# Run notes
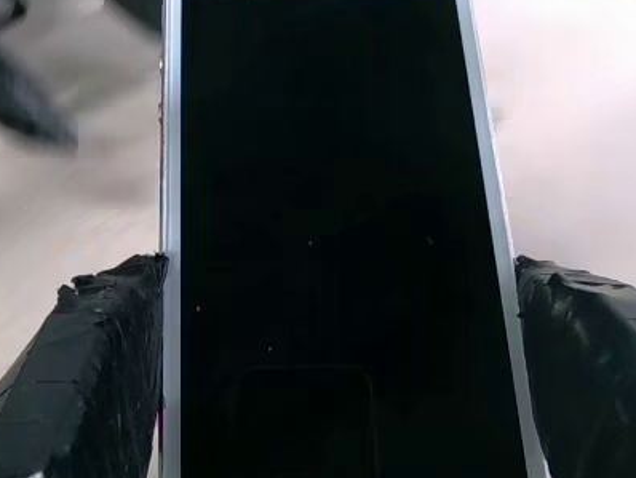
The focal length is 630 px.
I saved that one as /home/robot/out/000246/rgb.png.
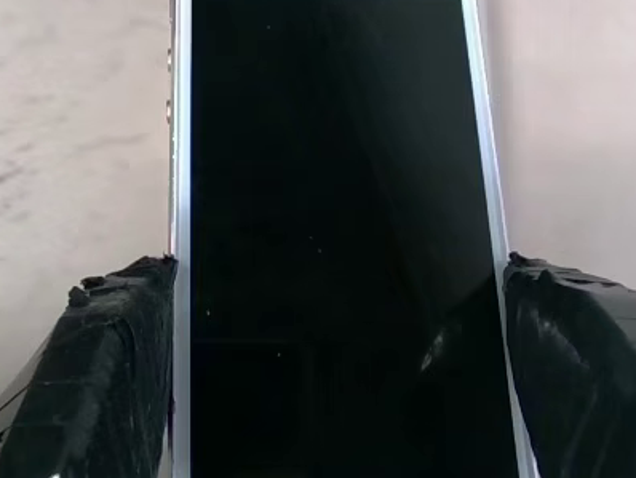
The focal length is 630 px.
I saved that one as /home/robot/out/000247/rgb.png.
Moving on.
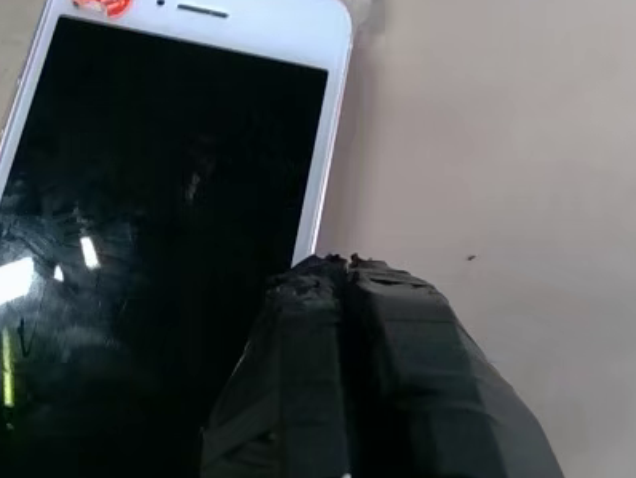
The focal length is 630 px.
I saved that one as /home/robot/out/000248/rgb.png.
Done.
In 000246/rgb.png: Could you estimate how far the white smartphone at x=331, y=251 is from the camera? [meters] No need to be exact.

It's roughly 0.10 m from the lens.

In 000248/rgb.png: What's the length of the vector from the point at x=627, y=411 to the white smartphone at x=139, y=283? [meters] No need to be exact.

About 0.09 m.

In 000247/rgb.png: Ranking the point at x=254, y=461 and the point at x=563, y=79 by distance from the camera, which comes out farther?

The point at x=563, y=79.

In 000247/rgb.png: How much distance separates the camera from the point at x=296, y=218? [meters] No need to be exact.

Roughly 0.10 m.

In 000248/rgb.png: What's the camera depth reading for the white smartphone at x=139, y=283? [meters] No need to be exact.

I'd estimate 0.10 m.

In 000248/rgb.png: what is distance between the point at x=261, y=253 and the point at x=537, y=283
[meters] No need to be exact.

That's roughly 0.05 m.

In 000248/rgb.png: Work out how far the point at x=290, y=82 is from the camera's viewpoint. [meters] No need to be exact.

Close to 0.11 m.

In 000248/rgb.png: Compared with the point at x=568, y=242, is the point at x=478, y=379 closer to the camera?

yes

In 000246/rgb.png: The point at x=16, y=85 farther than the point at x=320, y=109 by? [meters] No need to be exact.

It's 0.07 m deeper.

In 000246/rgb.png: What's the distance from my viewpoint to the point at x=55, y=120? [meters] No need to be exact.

Maybe 0.19 m.

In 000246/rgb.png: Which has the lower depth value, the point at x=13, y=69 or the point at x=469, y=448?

Going with the point at x=469, y=448.

